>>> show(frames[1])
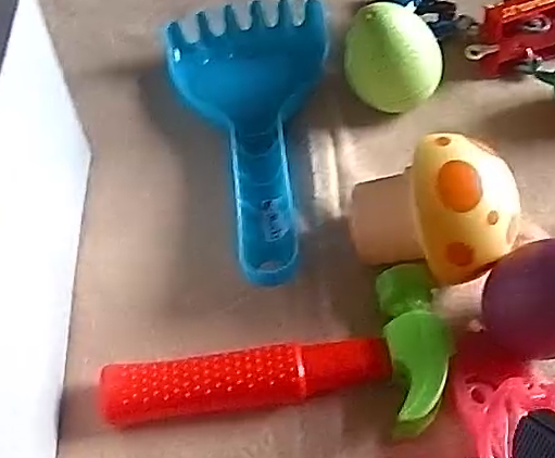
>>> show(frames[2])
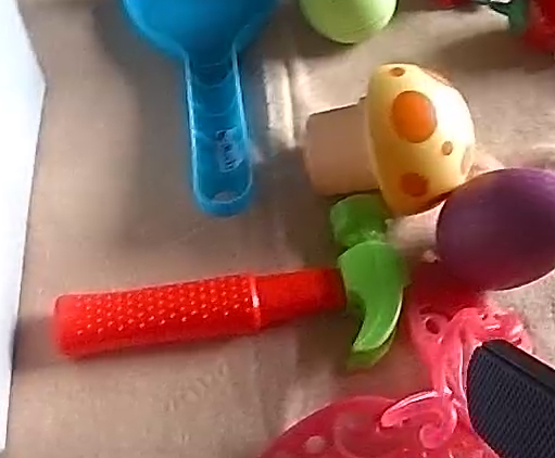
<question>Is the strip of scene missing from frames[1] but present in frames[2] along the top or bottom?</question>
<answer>bottom</answer>
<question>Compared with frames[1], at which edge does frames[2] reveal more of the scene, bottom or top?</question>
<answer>bottom</answer>
